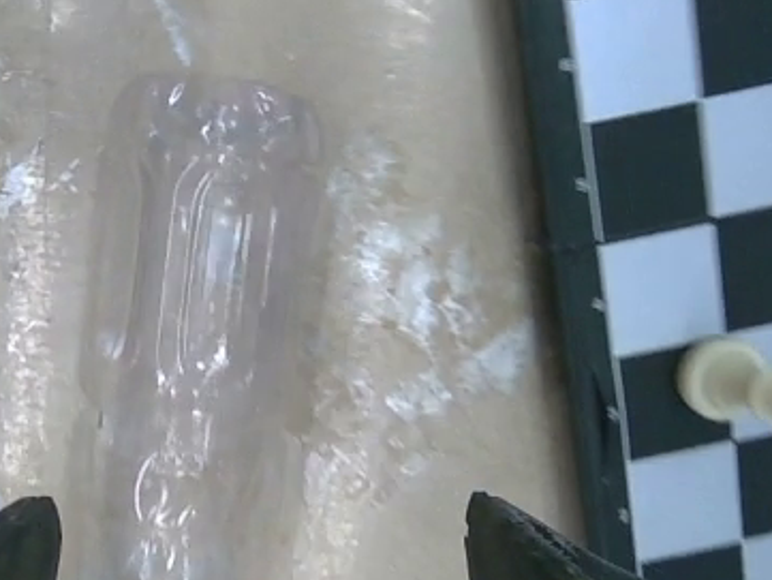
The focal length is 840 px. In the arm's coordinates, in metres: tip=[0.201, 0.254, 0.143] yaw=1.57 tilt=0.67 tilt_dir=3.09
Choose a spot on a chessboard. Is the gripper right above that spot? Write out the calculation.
Chessboard: pixel (728, 43)
Where the gripper would land: (246, 385)
Offset right in the image ≈ 0.144 m
Offset up in the image ≈ 0.106 m
Image right, in the arm's axes = (cos(yaw), sin(yaw)) = (cos(1.57), sin(1.57)) = (0.001, 1.000)
Image up, in the arm's axes = (-sin(yaw), cos(yaw)) = (-1.000, 0.001)
Move = offset right × image right + offset up × image up = 0.144 × (0.001, 1.000) + 0.106 × (-1.000, 0.001) = (-0.106, 0.144) m
New position = tip + move = (0.201, 0.254) + (-0.106, 0.144) = (0.095, 0.398) m
Length of the move = √((-0.106)² + 0.144²) = 0.179 m
Lined up (within 0.02 m)? 0.179 ≥ 0.02, so no
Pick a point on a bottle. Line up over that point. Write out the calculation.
Bottle: pixel (210, 172)
Where the gripper would land: (246, 385)
Offset right in the image ≈ -0.011 m
Offset up in the image ≈ 0.070 m
Image right, in the arm's axes = (cos(yaw), sin(yaw)) = (cos(1.57), sin(1.57)) = (0.001, 1.000)
Image up, in the arm's axes = (-sin(yaw), cos(yaw)) = (-1.000, 0.001)
Move = offset right × image right + offset up × image up = -0.011 × (0.001, 1.000) + 0.070 × (-1.000, 0.001) = (-0.070, -0.011) m
New position = tip + move = (0.201, 0.254) + (-0.070, -0.011) = (0.131, 0.243) m
Length of the move = √((-0.070)² + (-0.011)²) = 0.071 m
Lined up to begin with (within 0.02 m)? 0.071 ≥ 0.02, so no
